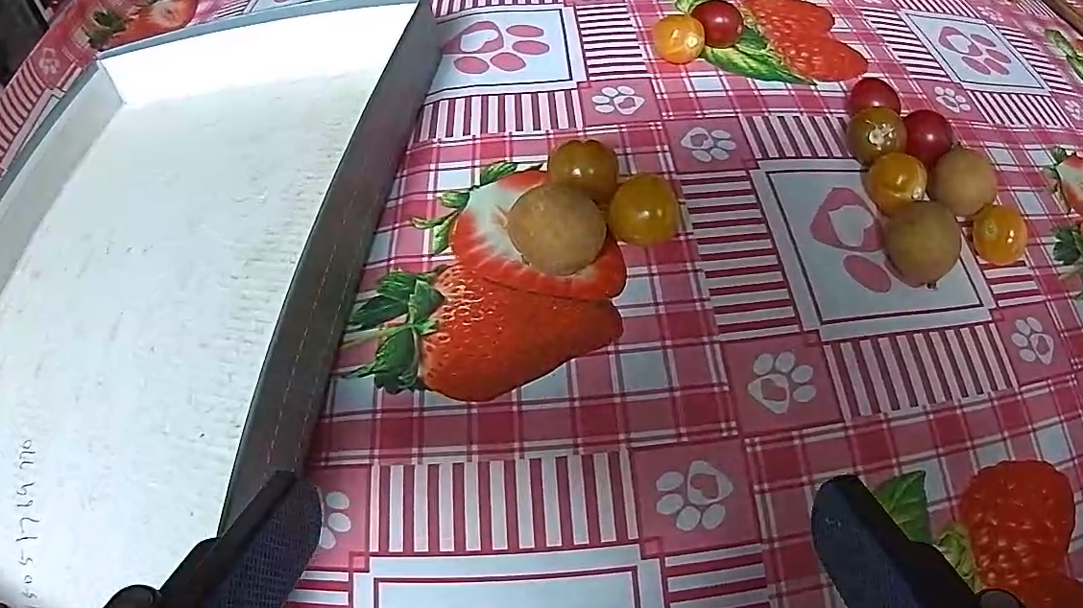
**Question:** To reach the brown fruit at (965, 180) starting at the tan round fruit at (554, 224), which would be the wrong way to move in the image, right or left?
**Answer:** Left.

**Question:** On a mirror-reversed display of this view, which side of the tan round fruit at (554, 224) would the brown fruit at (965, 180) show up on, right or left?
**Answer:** Left.

